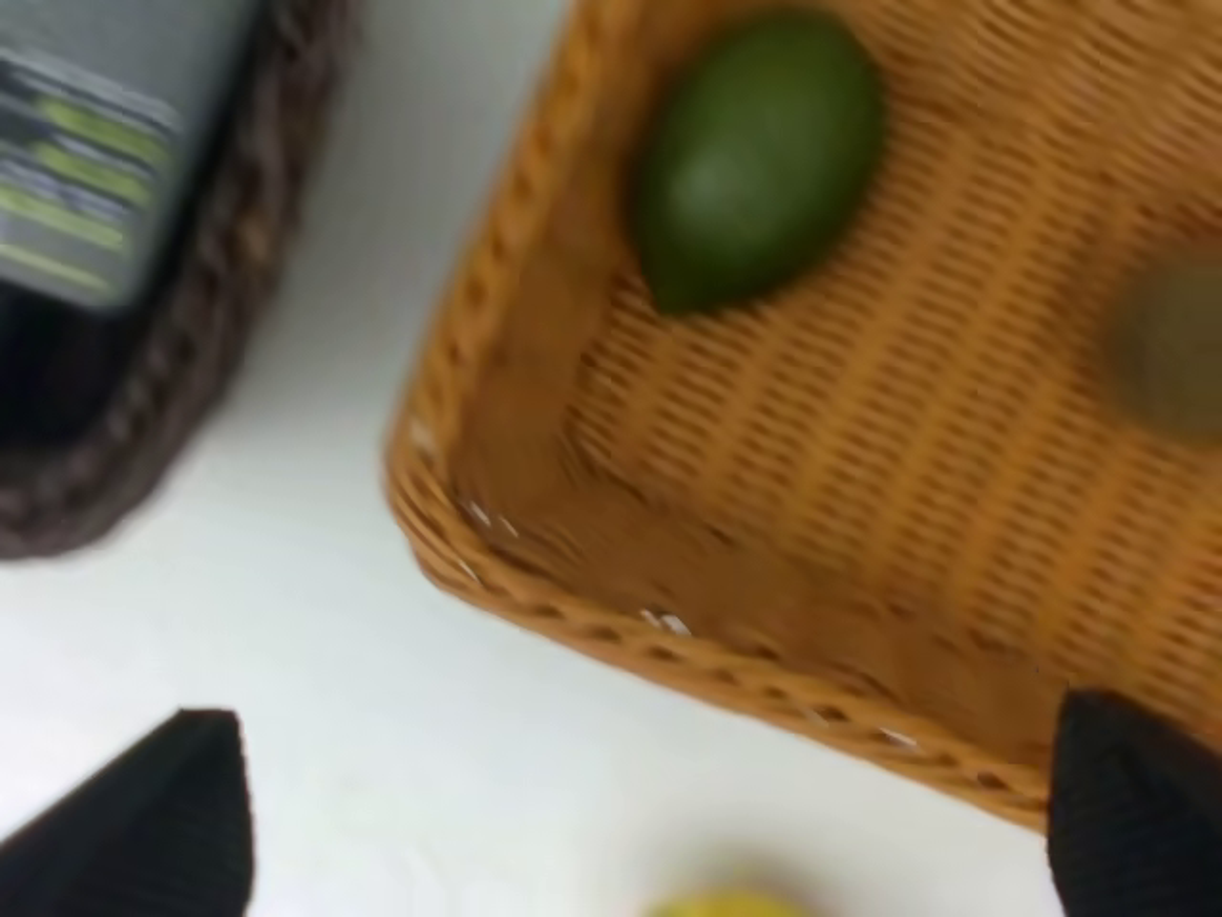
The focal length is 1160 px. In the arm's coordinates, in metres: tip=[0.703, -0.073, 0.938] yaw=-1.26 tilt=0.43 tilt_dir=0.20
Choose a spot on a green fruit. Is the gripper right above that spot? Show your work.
Green fruit: pixel (760, 153)
Going straight down, the gripper lands at: (576, 613)
Offset right in the image ≈ 0.045 m
Offset up in the image ≈ 0.107 m
Image right, in the arm's axes = (cos(yaw), sin(yaw)) = (cos(-1.26), sin(-1.26)) = (0.306, -0.952)
Image up, in the arm's axes = (-sin(yaw), cos(yaw)) = (0.952, 0.306)
Move = offset right · image right + offset up · image up = 0.045 · (0.306, -0.952) + 0.107 · (0.952, 0.306) = (0.116, -0.010) m
Target = tip + move = (0.703, -0.073) + (0.116, -0.010) = (0.819, -0.083) m
Distance to move = √(0.116² + (-0.010)²) = 0.116 m
Lined up (within 0.02 m)? 0.116 ≥ 0.02, so no
